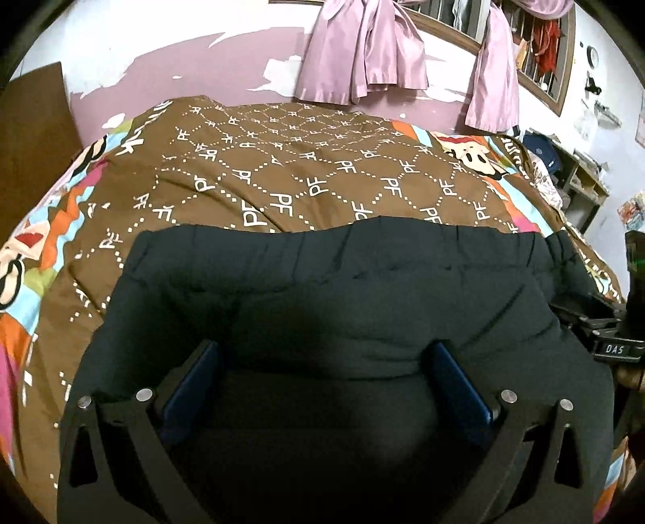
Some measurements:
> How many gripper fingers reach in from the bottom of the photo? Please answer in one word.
Two
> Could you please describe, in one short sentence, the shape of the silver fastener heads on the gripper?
The silver fastener heads are round.
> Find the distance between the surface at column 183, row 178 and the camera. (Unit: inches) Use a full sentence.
Measured from the camera, the surface at column 183, row 178 is 9.8 inches away.
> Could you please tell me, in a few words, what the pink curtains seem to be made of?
Shiny, satin-like fabric
